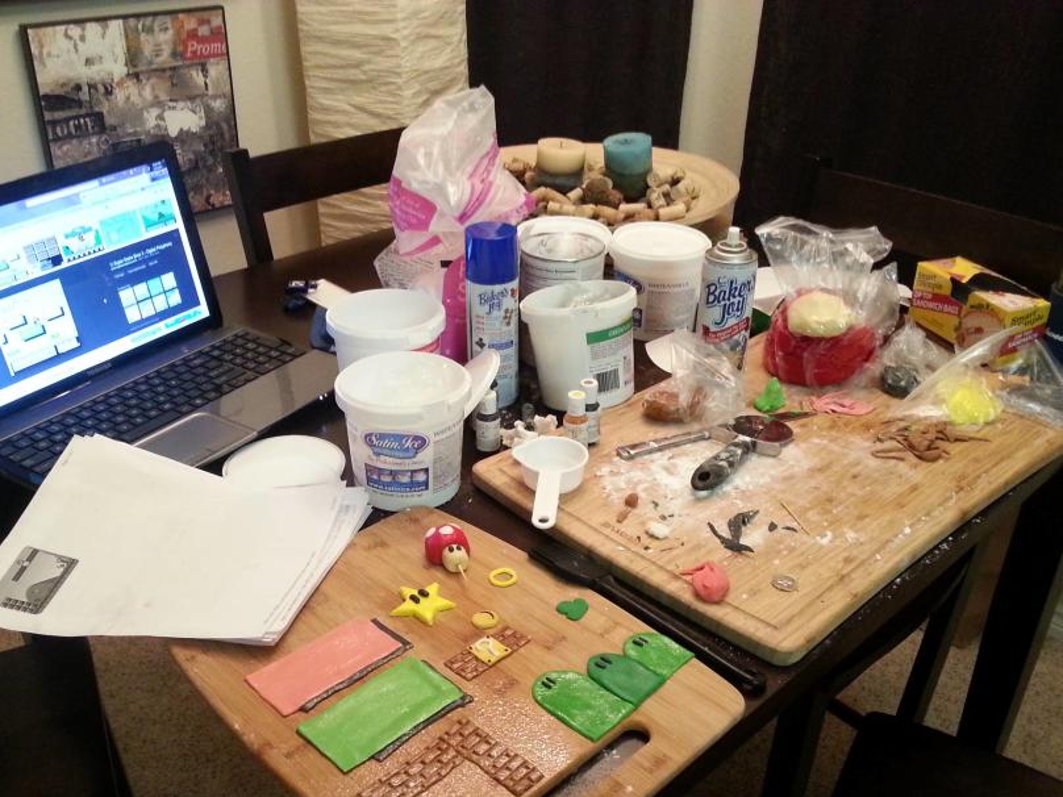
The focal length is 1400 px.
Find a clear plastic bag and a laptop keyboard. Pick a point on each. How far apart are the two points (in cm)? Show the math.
Clear plastic bag: at (446, 204), depth ≈ 153.0 cm
Laptop keyboard: at (150, 400), depth ≈ 151.5 cm
Difference in the image plane ≈ 38.6 cm
Depth difference = 153.0 - 151.5 = 1.5 cm
Distance = sqrt(difference in the image plane^2 + depth difference^2) = sqrt(38.6^2 + 1.5^2) = 38.6 cm
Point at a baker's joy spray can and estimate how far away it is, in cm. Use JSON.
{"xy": [494, 299], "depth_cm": 144.1}
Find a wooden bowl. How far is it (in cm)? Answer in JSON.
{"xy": [670, 159], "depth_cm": 194.2}
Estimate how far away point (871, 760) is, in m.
1.52
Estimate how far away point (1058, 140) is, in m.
1.94
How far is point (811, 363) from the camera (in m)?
1.53
